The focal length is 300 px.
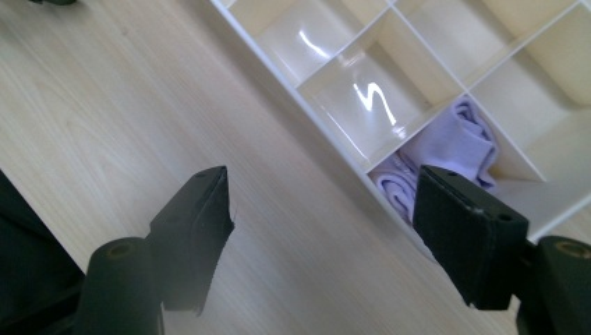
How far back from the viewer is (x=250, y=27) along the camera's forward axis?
0.19 metres

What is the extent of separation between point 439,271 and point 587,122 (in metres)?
0.12

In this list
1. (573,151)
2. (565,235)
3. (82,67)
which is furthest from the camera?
(82,67)

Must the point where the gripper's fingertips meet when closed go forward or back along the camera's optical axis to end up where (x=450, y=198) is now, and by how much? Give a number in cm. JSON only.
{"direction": "back", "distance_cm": 3.2}

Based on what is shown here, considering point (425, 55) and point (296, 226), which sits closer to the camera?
point (425, 55)

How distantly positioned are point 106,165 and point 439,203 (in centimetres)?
23.4

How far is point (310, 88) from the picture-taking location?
0.588 ft

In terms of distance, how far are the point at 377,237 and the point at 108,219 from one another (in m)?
0.20

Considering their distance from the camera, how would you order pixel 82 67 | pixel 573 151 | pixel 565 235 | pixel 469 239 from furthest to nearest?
pixel 82 67 → pixel 565 235 → pixel 573 151 → pixel 469 239

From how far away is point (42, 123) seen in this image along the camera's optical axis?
0.23 meters

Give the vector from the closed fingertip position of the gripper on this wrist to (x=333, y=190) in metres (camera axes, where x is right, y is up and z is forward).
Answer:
(0.018, -0.009, 0.094)

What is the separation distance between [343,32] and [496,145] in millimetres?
114

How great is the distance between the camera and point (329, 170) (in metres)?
0.21

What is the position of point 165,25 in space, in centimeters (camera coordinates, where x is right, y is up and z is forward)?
(-9.4, 10.2, 21.7)

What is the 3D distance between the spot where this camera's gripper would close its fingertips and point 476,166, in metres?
0.09

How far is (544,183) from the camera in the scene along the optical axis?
0.14 m

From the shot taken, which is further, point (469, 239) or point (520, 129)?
point (520, 129)

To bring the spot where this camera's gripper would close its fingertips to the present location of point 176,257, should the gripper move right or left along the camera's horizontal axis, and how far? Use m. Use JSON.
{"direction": "left", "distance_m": 0.035}

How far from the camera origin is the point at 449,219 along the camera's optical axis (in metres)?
0.08

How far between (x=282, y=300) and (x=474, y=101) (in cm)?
17.4

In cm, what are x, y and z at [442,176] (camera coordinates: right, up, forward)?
(4.3, -0.3, 8.8)

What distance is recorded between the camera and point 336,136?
7.96 inches

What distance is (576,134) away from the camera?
16.1 centimetres

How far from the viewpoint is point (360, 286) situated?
0.679ft

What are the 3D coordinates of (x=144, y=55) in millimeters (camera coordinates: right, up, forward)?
(-110, 82, 221)

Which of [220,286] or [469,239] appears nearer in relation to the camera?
[469,239]

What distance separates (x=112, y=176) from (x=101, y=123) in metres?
0.04
